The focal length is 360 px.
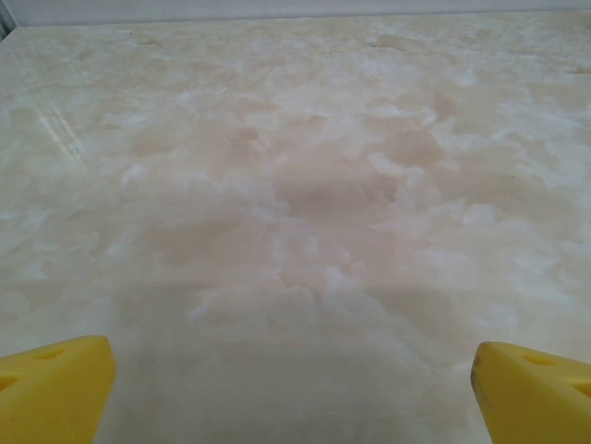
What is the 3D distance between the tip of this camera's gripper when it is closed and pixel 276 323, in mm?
71

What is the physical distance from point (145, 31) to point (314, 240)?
0.961 ft

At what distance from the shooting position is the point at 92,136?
0.820 ft

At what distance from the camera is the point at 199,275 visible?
18.0cm

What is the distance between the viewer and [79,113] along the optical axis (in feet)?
0.876

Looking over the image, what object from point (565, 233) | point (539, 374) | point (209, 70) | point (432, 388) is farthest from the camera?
point (209, 70)

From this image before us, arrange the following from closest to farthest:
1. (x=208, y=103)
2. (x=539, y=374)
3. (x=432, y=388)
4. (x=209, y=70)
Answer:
(x=539, y=374) < (x=432, y=388) < (x=208, y=103) < (x=209, y=70)

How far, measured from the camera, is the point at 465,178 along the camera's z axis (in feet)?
0.708

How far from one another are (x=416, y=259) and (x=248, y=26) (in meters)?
0.286

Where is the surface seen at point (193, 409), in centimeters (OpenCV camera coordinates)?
(-3.8, 7.2, 14.2)

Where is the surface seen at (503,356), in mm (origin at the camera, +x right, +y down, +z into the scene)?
(49, 30, 81)

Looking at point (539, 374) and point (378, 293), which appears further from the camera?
point (378, 293)

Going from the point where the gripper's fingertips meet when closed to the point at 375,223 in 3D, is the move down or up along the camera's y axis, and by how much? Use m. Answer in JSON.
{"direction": "up", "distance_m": 0.035}

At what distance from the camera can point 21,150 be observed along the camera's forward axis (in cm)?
24.2

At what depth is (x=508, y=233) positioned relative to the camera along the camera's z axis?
0.190 m

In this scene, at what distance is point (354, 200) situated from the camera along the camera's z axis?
0.679 feet

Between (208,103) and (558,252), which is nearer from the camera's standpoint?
(558,252)

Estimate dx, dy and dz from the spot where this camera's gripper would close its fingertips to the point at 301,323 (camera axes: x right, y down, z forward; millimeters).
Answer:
(5, 10, 69)

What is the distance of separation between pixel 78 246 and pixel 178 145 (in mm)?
89

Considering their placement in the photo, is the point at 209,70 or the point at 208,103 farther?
the point at 209,70

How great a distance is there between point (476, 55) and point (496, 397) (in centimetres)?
30.8

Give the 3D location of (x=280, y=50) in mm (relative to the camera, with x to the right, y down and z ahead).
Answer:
(-8, -153, 318)

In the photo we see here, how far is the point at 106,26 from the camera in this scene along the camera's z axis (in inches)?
14.10

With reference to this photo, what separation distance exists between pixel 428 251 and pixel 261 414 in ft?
0.365

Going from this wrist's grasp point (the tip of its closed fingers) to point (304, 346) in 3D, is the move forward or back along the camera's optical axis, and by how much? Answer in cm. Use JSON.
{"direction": "forward", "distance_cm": 6.3}

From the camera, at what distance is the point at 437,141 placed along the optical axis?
9.34 inches

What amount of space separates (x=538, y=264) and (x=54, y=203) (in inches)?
10.46
